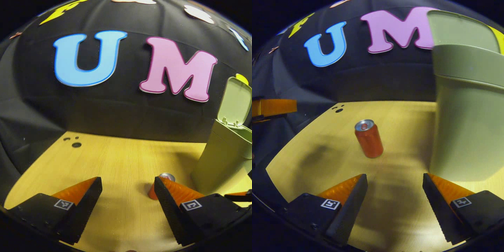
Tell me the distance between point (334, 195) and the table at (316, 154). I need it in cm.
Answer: The distance is about 37.1 cm.
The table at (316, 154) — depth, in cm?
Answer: It's 39.1 cm away.
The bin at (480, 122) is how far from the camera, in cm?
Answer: The depth is 8.9 cm.
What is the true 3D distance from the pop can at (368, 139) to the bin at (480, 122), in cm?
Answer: About 24.6 cm, straight-line.
